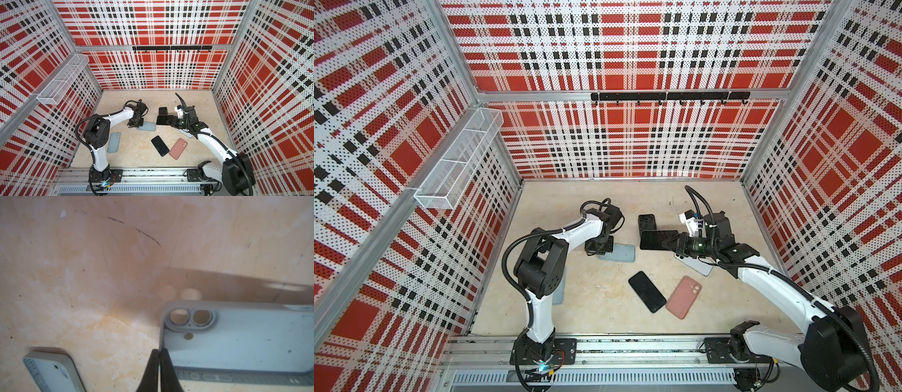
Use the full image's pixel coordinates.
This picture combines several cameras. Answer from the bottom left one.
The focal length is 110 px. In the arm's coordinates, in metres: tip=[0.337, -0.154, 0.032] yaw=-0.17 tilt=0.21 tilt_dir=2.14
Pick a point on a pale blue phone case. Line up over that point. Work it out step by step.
Pale blue phone case: at (246, 340)
Where the gripper would land: (160, 344)
Gap right in the picture ≈ 0.078 m
Gap up in the picture ≈ 0.007 m
Picture right, in the arm's axes = (cos(yaw), sin(yaw)) = (cos(-0.17), sin(-0.17)) = (0.986, -0.169)
Picture up, in the arm's axes = (-sin(yaw), cos(yaw)) = (0.169, 0.986)
Move = gap right × picture right + gap up × picture up = 0.078 × (0.986, -0.169) + 0.007 × (0.169, 0.986) = (0.078, -0.006) m
Goal = tip + move = (0.337, -0.154) + (0.078, -0.006) = (0.415, -0.160) m
Distance to move = √(0.078² + (-0.006)²) = 0.078 m
Already lined up (within 0.02 m)? 0.078 ≥ 0.02, so no
